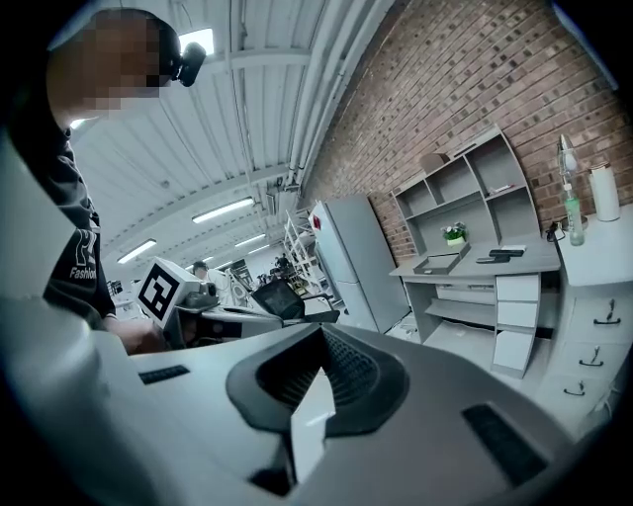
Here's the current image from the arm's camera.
Looking at this photo, what's the depth of pixel <207, 254>?
Its depth is about 3.95 m.
How far is pixel <208, 230> from me, looking through this camera?
Approximately 3.66 m.
How far does the camera sit from pixel <328, 192>?
Estimated at 2.39 m.
distance from pixel <207, 254> to pixel <328, 192>?
It's about 4.08 m.
How far away from the viewer does pixel <273, 200> sit?
Its depth is about 3.32 m.
